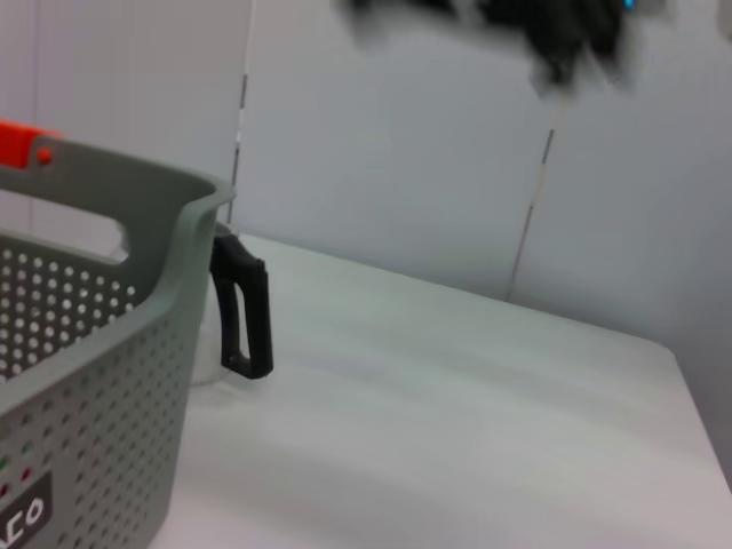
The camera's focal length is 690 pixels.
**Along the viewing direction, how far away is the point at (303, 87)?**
I'd estimate 88.9cm.

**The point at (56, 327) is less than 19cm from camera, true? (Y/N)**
N.

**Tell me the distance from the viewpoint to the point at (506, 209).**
88.0cm.

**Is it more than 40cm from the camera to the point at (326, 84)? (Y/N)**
Y.

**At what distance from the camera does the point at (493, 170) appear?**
The camera is 86.9cm from the point at (493, 170).

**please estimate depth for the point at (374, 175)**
Roughly 90.3cm from the viewpoint.

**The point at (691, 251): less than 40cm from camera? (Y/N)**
N.

